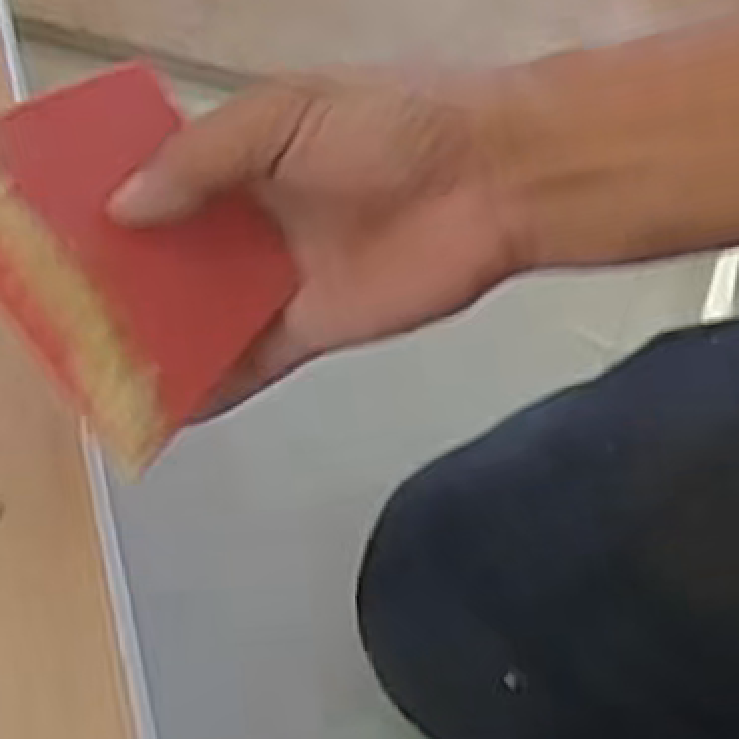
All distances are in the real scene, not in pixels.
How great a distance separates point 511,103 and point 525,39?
0.451 metres

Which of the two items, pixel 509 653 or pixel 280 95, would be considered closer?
pixel 280 95

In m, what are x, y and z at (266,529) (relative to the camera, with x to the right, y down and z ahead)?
(-0.054, 0.084, 0.746)

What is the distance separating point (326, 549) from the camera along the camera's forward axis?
0.748 m

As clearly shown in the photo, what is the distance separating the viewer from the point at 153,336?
43.0 centimetres

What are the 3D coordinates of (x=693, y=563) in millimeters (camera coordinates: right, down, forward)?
(118, 71, 517)

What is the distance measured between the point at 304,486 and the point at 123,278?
33.2 cm

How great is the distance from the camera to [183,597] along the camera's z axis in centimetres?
74.1

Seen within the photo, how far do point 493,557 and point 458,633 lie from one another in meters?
0.037

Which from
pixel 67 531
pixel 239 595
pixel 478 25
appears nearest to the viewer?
pixel 67 531

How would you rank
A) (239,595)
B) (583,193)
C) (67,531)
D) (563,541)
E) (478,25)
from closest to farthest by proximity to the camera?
1. (583,193)
2. (67,531)
3. (563,541)
4. (239,595)
5. (478,25)

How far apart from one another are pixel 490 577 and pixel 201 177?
23.4 centimetres

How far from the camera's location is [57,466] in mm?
457

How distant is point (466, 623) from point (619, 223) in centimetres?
23.4

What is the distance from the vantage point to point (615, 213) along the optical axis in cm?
40.0

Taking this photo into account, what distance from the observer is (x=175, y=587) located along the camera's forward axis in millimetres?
741

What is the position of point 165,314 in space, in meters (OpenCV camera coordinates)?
(-0.061, -0.016, 0.432)

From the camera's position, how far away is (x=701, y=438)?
53.1 centimetres

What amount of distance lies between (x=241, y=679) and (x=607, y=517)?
26.8 centimetres

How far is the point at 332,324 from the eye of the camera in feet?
1.458

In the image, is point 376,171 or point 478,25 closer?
point 376,171

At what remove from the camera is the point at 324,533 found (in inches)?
29.46
